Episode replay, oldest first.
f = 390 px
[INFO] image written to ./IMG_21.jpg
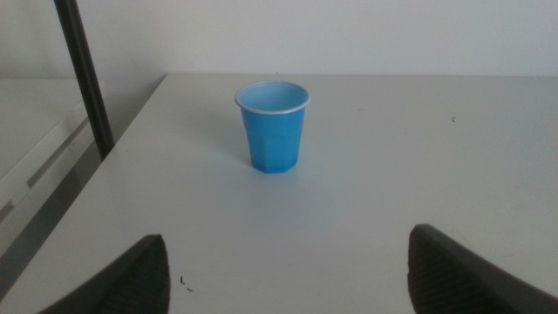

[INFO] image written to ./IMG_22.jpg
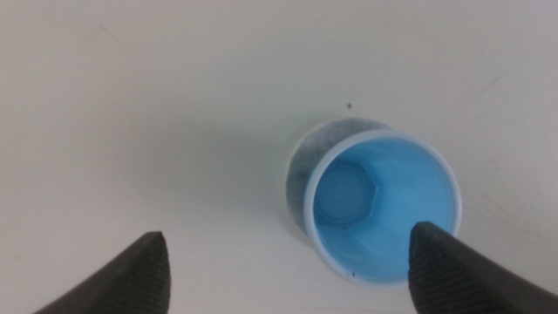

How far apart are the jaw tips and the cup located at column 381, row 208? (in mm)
It measures 152 mm.

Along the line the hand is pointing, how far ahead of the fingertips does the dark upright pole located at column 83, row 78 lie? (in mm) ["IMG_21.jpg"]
Close to 314 mm.

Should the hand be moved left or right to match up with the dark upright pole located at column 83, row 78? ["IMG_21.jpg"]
It's left for the dark upright pole located at column 83, row 78.

